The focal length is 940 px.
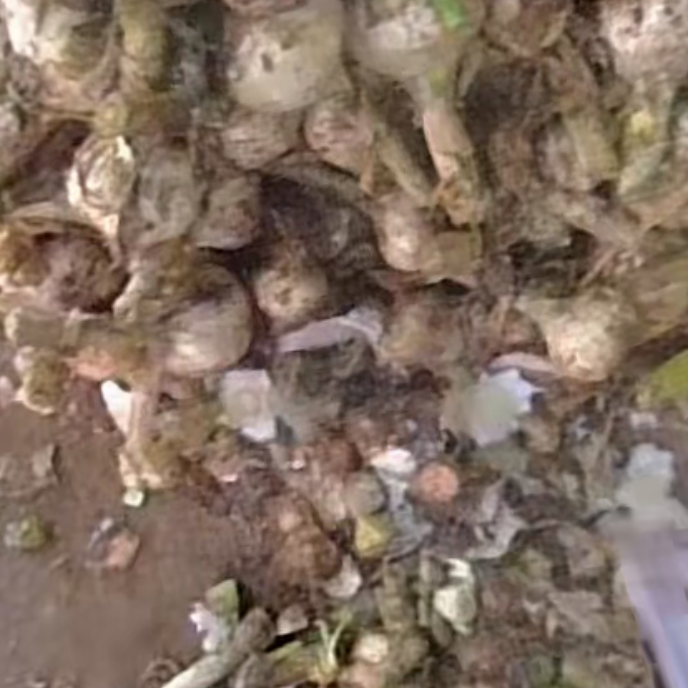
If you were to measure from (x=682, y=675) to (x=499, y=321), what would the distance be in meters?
0.182

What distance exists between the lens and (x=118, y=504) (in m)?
0.508

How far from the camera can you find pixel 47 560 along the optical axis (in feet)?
1.664

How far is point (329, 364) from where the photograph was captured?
464mm

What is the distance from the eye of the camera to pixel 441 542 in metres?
0.477

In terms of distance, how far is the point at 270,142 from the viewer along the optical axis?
408 mm

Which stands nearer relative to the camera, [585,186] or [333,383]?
[585,186]

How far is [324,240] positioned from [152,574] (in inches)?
7.84

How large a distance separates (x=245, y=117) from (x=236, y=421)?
152mm

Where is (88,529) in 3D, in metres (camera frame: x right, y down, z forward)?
(-0.136, 0.098, 0.509)

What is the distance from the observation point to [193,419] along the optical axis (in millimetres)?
455

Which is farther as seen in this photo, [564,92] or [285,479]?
[285,479]

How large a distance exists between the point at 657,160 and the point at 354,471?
21.0 cm

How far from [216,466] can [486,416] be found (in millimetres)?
143

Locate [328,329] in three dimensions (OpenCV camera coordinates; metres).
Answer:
(-0.008, -0.007, 0.444)

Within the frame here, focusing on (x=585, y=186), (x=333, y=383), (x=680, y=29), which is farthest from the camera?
(x=333, y=383)

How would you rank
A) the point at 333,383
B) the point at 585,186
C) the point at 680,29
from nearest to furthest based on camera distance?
1. the point at 680,29
2. the point at 585,186
3. the point at 333,383

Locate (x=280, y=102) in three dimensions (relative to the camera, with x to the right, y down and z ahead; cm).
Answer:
(-2.5, -9.3, 35.6)

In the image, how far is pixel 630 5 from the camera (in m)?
0.373

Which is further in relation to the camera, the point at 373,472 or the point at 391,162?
the point at 373,472

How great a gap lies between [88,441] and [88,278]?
0.096 meters

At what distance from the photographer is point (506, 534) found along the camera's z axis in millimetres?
474

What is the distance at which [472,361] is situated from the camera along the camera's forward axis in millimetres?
472
